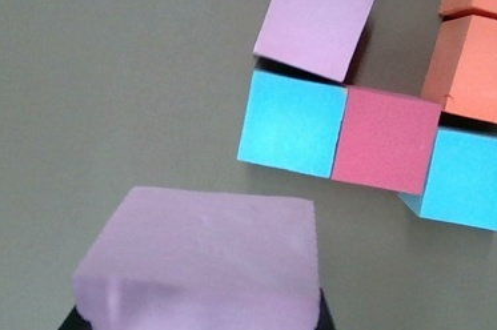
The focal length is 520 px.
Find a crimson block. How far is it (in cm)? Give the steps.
Location: (385, 140)
Opposite edges: (377, 187), (395, 94)
Size in pixels = √((395 - 377)² + (187 - 94)²) = 95 px
True size ≈ 6.0 cm
Depth = focal length · true size / size in pixels = 520 · 6.0 / 95 = 32.8 cm
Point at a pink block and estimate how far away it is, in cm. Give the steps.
Location: (313, 17)
Opposite edges: (270, 4), (360, 36)
Size in pixels = √((360 - 270)² + (36 - 4)²) = 96 px
True size ≈ 5.9 cm
Depth = focal length · true size / size in pixels = 520 · 5.9 / 96 = 32.0 cm
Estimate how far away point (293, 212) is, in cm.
16.3
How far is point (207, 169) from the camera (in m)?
0.392
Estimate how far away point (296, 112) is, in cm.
32.6
